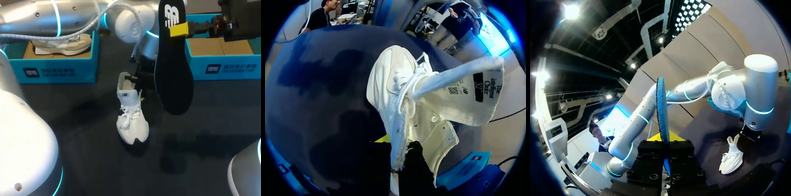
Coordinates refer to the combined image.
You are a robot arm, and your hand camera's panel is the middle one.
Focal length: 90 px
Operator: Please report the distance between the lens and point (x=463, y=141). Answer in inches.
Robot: 10.7 inches
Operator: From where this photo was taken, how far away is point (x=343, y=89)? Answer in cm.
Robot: 18.6 centimetres
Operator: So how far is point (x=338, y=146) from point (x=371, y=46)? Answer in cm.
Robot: 31.5 centimetres
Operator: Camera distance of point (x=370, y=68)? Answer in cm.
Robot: 22.5 centimetres
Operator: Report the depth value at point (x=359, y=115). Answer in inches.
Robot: 7.2 inches
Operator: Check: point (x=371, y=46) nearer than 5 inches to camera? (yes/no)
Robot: No
